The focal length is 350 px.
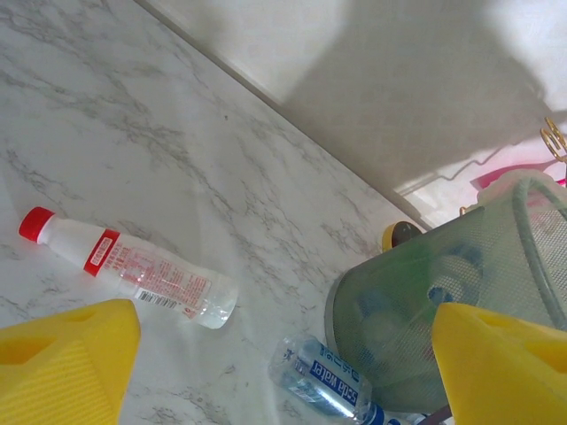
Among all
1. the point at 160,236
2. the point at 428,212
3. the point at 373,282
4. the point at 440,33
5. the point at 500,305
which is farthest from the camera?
the point at 428,212

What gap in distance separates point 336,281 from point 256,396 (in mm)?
214

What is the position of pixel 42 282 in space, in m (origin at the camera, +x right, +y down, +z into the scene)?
(-0.217, 0.065, 0.310)

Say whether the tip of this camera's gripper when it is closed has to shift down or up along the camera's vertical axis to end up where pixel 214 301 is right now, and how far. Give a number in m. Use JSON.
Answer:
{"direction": "down", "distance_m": 0.060}

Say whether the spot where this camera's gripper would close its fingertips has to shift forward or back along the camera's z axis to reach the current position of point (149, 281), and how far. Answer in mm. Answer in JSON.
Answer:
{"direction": "forward", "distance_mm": 224}

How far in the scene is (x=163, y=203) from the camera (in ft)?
1.365

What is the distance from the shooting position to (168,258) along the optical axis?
13.16 inches

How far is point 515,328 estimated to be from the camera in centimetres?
7.5

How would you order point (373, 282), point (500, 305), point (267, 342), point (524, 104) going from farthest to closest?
1. point (524, 104)
2. point (373, 282)
3. point (267, 342)
4. point (500, 305)

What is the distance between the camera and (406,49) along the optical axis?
0.514 metres

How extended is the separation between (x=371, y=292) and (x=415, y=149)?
0.332 m

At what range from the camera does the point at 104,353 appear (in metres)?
0.079

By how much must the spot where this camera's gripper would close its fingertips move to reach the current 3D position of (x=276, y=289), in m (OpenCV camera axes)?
(-0.008, 0.076, 0.370)

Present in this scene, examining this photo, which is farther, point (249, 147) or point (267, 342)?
point (249, 147)

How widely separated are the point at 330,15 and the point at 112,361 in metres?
0.537

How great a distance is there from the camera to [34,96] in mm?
374

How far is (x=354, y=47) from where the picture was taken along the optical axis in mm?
527

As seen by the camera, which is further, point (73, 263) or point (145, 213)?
point (145, 213)

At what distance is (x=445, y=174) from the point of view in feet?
2.250

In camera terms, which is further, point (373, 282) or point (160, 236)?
point (373, 282)

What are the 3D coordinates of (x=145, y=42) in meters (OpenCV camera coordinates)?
(-0.199, -0.245, 0.501)

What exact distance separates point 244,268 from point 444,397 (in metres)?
0.270

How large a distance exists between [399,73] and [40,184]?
509 millimetres

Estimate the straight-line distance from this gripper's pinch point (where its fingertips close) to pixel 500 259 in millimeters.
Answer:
290

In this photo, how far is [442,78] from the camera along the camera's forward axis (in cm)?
53.6

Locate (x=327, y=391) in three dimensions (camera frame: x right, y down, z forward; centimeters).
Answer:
(5.0, 20.2, 38.5)

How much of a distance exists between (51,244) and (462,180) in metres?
0.687
